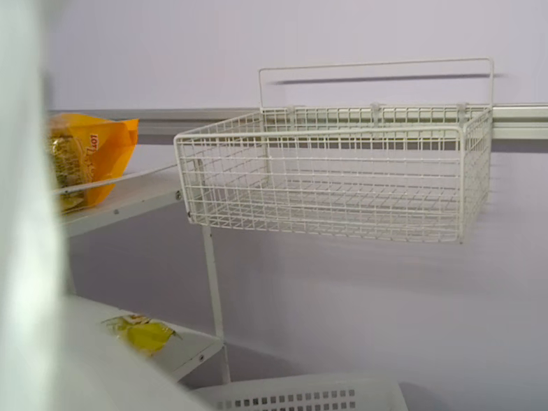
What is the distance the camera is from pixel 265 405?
0.553 meters

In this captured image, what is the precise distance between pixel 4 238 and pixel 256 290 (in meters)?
0.638

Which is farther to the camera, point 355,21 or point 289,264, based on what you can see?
point 289,264

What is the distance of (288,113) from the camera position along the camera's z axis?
54.4 cm

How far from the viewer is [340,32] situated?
1.680ft

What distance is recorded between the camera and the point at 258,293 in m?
0.671

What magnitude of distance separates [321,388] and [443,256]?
0.206 meters

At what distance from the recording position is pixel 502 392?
20.32 inches

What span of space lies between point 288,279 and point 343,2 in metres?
0.328

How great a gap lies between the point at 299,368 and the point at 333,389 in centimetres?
12.2

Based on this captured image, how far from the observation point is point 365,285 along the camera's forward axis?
58.1 cm

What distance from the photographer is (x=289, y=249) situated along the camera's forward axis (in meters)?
0.629

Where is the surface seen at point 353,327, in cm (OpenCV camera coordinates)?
(10.7, 15.1, 60.3)

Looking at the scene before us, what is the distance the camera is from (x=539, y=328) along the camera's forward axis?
18.87 inches

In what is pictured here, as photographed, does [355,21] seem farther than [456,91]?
Yes

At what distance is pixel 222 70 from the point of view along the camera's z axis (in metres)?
0.600

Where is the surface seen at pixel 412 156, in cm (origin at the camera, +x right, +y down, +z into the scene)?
(15.3, -5.0, 50.0)

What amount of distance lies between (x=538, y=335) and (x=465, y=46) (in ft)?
0.995

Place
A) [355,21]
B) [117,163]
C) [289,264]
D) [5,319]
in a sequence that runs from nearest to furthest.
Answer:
[5,319]
[117,163]
[355,21]
[289,264]

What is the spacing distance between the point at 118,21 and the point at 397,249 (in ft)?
1.493

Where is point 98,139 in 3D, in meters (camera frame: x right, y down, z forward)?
(-0.151, -0.053, 0.450)

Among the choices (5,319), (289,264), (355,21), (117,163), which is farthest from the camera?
(289,264)

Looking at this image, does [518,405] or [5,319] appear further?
[518,405]
